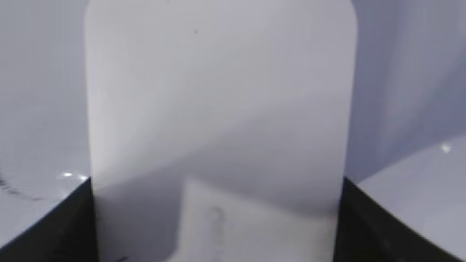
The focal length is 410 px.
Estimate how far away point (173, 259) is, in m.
0.104
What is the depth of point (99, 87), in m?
0.093
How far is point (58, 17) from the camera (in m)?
0.126
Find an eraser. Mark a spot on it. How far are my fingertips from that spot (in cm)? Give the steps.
Where the fingertips would meet: pixel (214, 197), depth ≈ 12.1 cm
Eraser: pixel (220, 94), depth ≈ 9.3 cm
Ahead = object depth - fingertip depth = 9.3 - 12.1 = -2.8 cm
Right of the fingertips ≈ 0.2 cm
Down from the fingertips ≈ -2.9 cm
Straight-line distance = sqrt(ahead^2 + right^2 + down^2) = sqrt((-2.8)^2 + 0.2^2 + (-2.9)^2) = 4.0 cm
